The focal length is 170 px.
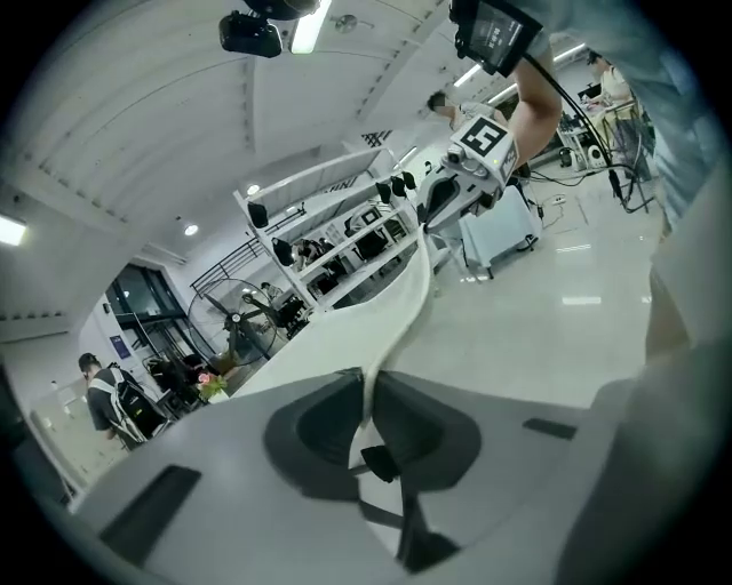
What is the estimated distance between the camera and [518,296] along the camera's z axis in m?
1.074

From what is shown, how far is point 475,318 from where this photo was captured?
1.226 meters

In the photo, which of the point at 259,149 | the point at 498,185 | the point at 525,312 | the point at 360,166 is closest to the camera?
the point at 498,185

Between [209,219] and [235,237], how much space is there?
1.277 metres

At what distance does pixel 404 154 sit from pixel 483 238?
5.368m

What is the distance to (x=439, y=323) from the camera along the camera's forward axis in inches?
56.68

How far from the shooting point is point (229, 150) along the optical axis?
1.505 meters

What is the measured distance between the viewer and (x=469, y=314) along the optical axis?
1.293 m

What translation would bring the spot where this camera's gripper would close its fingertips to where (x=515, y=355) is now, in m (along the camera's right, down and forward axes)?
(0.855, 0.339, 0.666)

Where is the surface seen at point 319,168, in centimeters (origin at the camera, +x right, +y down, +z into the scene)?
(-48.4, -126.2, 157.3)

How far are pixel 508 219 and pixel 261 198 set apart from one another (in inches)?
87.79

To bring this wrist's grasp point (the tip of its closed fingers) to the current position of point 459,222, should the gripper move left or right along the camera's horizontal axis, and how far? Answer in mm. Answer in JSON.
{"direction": "right", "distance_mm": 758}

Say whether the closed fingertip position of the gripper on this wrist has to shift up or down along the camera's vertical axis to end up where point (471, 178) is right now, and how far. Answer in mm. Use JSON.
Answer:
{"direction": "up", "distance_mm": 218}

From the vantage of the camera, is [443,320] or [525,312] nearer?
[525,312]

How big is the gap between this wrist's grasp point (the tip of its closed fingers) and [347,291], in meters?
1.560

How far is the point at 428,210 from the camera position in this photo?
249mm

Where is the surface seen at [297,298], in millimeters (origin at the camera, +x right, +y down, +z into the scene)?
(-1179, 185, 2884)

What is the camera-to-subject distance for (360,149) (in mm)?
2408

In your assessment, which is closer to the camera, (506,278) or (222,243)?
(506,278)

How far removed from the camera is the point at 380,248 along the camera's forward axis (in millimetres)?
2972

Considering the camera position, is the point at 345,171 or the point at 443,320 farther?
the point at 345,171

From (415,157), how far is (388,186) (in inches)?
180.66

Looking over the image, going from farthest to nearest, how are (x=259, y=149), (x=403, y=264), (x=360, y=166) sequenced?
1. (x=403, y=264)
2. (x=360, y=166)
3. (x=259, y=149)

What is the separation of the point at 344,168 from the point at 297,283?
161.9 cm

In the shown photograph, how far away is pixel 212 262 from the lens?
5.655 metres

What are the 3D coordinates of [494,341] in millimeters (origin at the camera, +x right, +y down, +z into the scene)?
(847, 349, 956)

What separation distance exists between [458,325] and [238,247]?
310.78 inches
